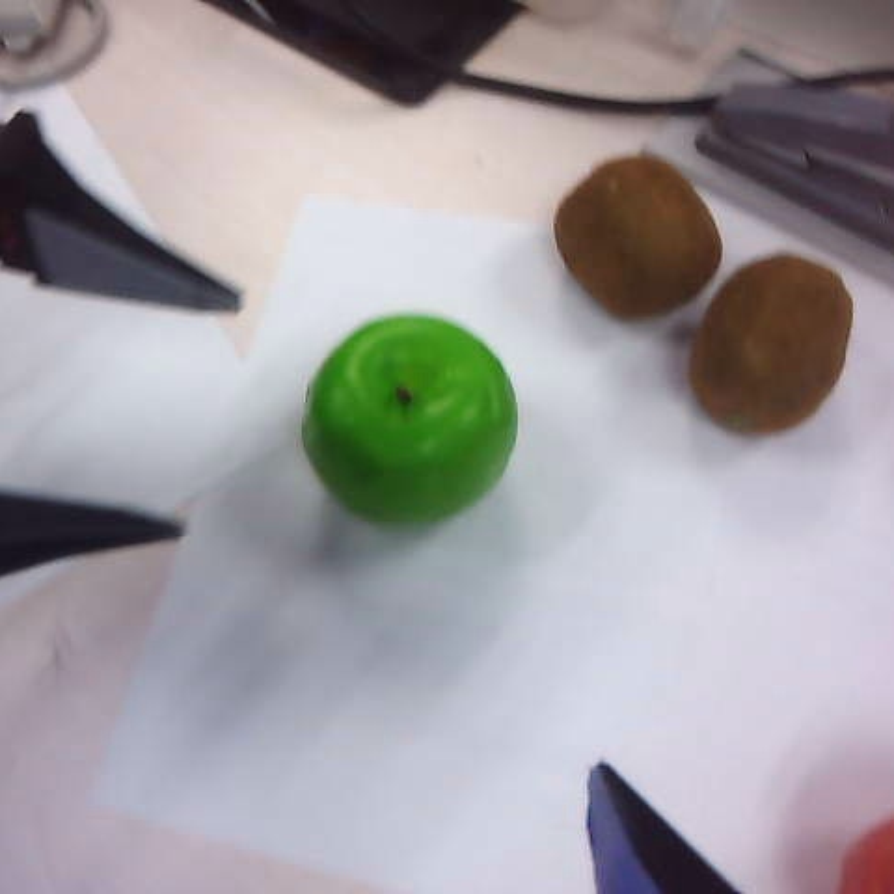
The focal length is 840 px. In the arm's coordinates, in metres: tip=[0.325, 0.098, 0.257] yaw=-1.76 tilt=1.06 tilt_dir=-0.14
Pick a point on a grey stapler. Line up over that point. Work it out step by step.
Grey stapler: pixel (839, 149)
Where the gripper would land: (371, 869)
Offset right in the picture ≈ 0.206 m
Offset up in the picture ≈ 0.280 m
Picture right, in the arm's axes = (cos(yaw), sin(yaw)) = (cos(-1.76), sin(-1.76)) = (-0.188, -0.982)
Picture up, in the arm's axes = (-sin(yaw), cos(yaw)) = (0.982, -0.188)
Move = offset right × picture right + offset up × picture up = 0.206 × (-0.188, -0.982) + 0.280 × (0.982, -0.188) = (0.236, -0.255) m
Goal = tip + move = (0.325, 0.098) + (0.236, -0.255) = (0.561, -0.157) m
Distance to move = √(0.236² + (-0.255)²) = 0.347 m
Lined up already (within 0.02 m)? 0.347 ≥ 0.02, so no
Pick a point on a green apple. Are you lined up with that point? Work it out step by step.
Green apple: pixel (412, 410)
Where the gripper would land: (371, 869)
Offset right in the picture ≈ 0.019 m
Offset up in the picture ≈ 0.137 m
Picture right, in the arm's axes = (cos(yaw), sin(yaw)) = (cos(-1.76), sin(-1.76)) = (-0.188, -0.982)
Picture up, in the arm's axes = (-sin(yaw), cos(yaw)) = (0.982, -0.188)
Move = offset right × picture right + offset up × picture up = 0.019 × (-0.188, -0.982) + 0.137 × (0.982, -0.188) = (0.131, -0.044) m
Goal = tip + move = (0.325, 0.098) + (0.131, -0.044) = (0.456, 0.054) m
Distance to move = √(0.131² + (-0.044)²) = 0.138 m
Lined up (within 0.02 m)? 0.138 ≥ 0.02, so no
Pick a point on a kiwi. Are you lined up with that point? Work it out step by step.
Kiwi: pixel (636, 231)
Where the gripper would land: (371, 869)
Offset right in the picture ≈ 0.110 m
Offset up in the picture ≈ 0.229 m
Picture right, in the arm's axes = (cos(yaw), sin(yaw)) = (cos(-1.76), sin(-1.76)) = (-0.188, -0.982)
Picture up, in the arm's axes = (-sin(yaw), cos(yaw)) = (0.982, -0.188)
Move = offset right × picture right + offset up × picture up = 0.110 × (-0.188, -0.982) + 0.229 × (0.982, -0.188) = (0.204, -0.151) m
Goal = tip + move = (0.325, 0.098) + (0.204, -0.151) = (0.529, -0.053) m
Distance to move = √(0.204² + (-0.151)²) = 0.254 m
Lined up (within 0.02 m)? 0.254 ≥ 0.02, so no
